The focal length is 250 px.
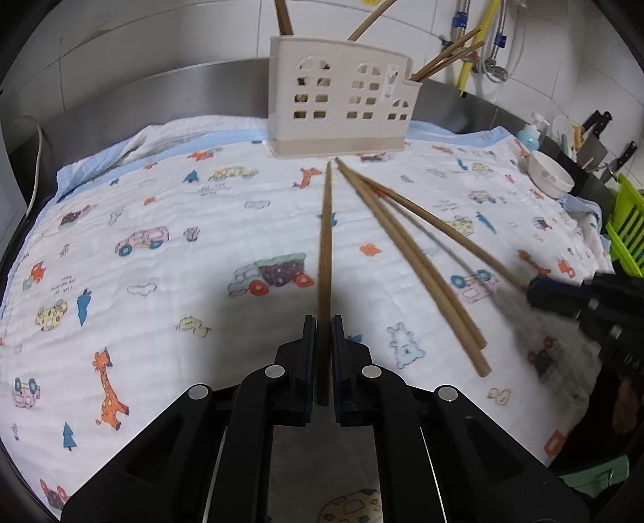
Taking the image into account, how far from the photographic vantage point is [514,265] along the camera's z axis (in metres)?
0.189

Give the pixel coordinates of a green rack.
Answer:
(628,233)

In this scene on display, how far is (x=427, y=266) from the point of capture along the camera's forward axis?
6.82 inches

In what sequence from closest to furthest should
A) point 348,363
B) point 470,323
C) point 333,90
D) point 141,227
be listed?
point 348,363, point 470,323, point 141,227, point 333,90

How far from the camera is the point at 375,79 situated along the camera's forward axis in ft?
0.722

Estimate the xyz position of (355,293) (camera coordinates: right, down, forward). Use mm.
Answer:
(19, 20, 153)

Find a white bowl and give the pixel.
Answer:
(550, 179)

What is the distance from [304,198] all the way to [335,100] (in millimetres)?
124

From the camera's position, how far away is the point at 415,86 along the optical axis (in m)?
0.248

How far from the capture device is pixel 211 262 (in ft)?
0.508

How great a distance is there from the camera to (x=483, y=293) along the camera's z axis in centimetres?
16.4

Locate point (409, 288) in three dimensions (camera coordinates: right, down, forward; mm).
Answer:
(57, 19, 160)

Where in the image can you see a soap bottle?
(531, 133)

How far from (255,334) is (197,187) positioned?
16.3cm

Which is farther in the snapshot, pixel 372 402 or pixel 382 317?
pixel 382 317

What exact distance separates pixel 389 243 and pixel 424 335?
7.7 cm

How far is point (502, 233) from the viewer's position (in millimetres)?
222

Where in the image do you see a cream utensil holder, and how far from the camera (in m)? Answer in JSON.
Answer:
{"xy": [340, 109], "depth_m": 0.239}

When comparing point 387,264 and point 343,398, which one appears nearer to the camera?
point 343,398

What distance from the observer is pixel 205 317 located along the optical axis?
129 mm

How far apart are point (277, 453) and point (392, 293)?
0.382 ft
